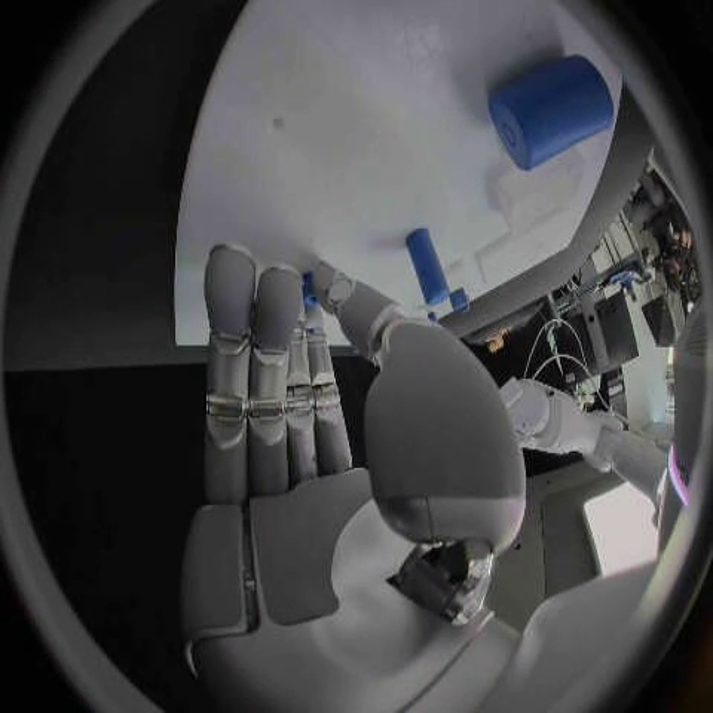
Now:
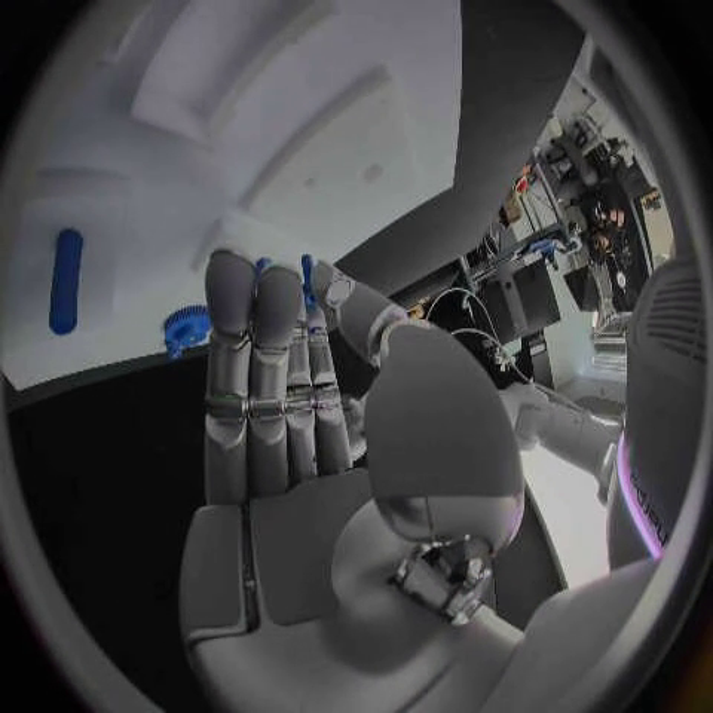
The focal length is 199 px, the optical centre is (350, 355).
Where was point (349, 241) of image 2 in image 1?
[501, 282]
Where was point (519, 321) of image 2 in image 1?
[601, 356]
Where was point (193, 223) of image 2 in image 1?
[452, 258]
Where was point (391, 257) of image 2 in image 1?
[511, 293]
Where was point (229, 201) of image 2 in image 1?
[474, 251]
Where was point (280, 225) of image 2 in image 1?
[483, 269]
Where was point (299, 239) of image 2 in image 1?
[482, 279]
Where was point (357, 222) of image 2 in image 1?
[512, 271]
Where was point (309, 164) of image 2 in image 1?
[516, 241]
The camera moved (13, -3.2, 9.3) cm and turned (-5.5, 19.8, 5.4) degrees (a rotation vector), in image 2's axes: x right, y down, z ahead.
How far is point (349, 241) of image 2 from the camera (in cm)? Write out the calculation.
Match in image 1: (501, 282)
Lens distortion: too large to triangulate
Estimated depth: about 21.5 cm
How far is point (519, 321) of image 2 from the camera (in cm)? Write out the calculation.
Match in image 1: (601, 356)
Lens distortion: too large to triangulate
Estimated depth: about 84.6 cm
